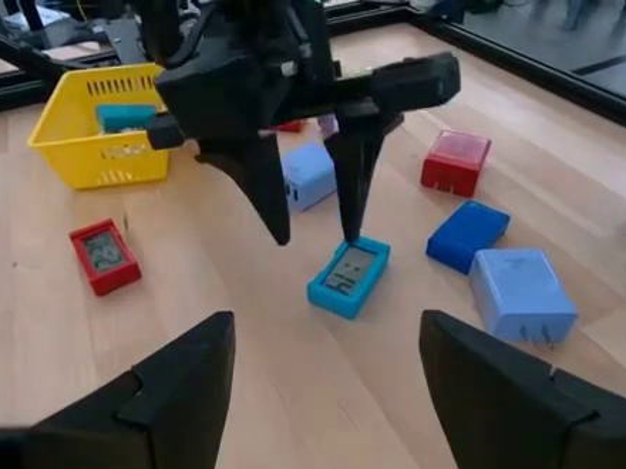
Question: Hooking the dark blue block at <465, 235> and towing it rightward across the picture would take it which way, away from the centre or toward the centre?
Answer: away from the centre

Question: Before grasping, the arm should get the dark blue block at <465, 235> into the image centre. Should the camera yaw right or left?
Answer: right

